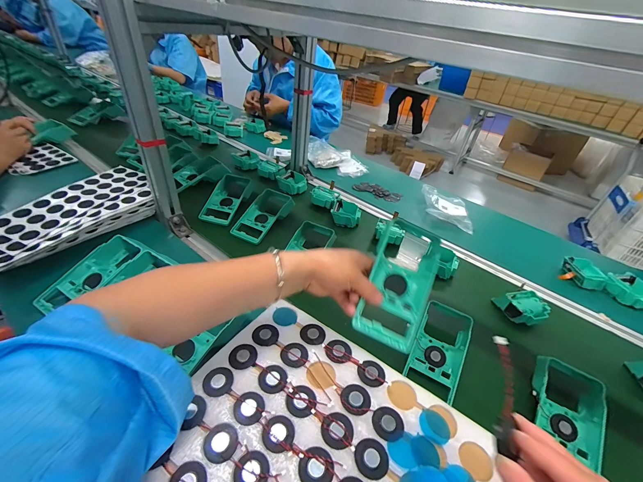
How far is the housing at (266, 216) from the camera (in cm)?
76.2
